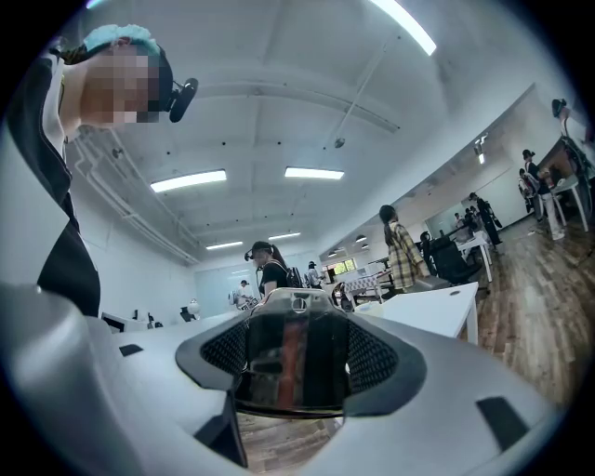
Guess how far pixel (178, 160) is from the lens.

~196.4 cm.

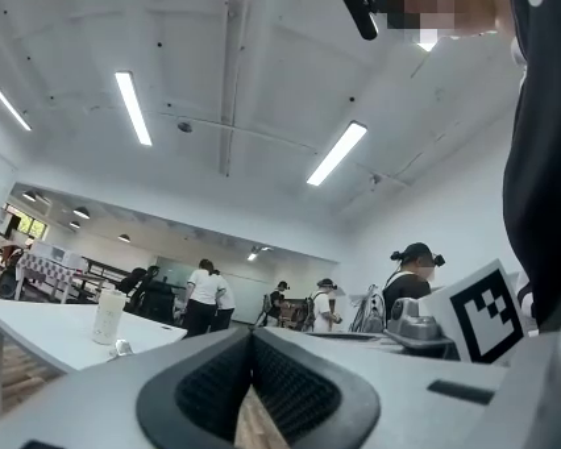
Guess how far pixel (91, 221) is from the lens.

~437.2 cm.

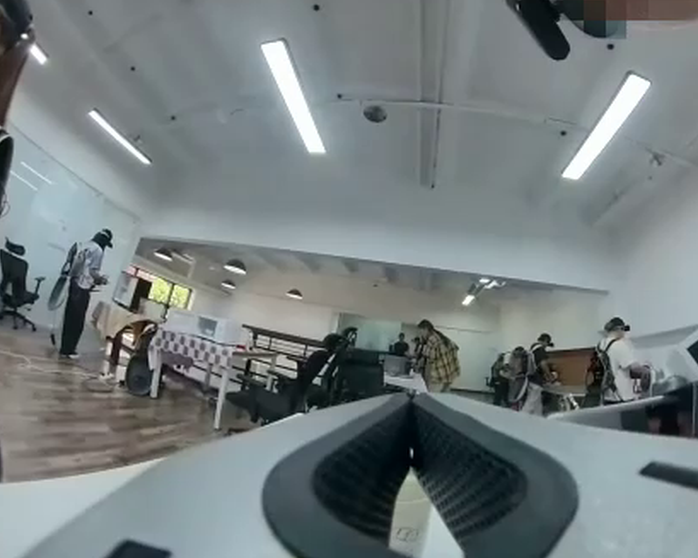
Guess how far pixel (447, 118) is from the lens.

~229.1 cm.

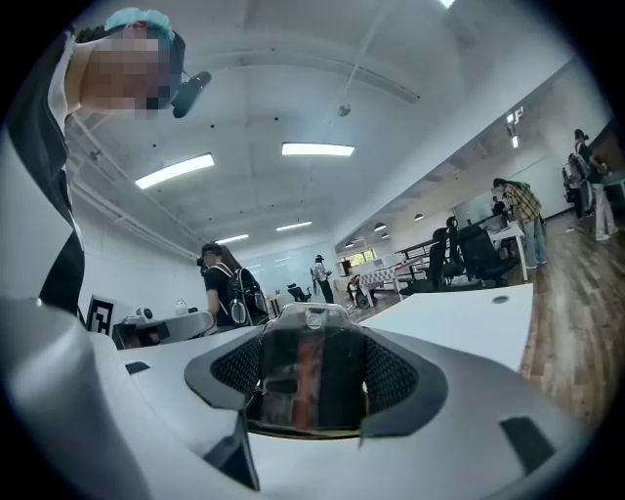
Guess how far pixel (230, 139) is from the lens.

~200.6 cm.

